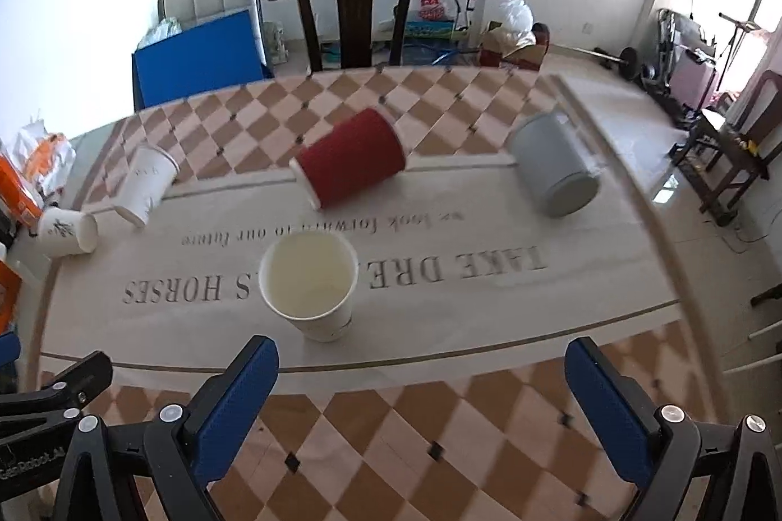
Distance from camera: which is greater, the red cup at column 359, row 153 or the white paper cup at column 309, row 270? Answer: The red cup, I'd say.
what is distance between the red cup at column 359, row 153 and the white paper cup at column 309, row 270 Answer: It's about 5.5 inches.
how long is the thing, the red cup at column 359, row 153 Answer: 4.2 inches or so.
